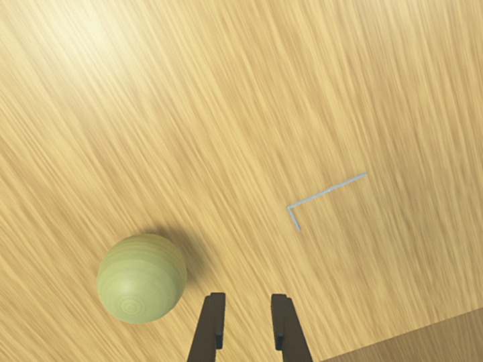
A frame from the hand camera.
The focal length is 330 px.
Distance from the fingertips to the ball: 115 millimeters.
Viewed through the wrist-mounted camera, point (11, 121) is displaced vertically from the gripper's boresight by 49 millimeters up.
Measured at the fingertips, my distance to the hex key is 148 millimeters.
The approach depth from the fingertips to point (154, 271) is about 82 millimeters.
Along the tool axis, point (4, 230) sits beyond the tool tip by 134 millimeters.
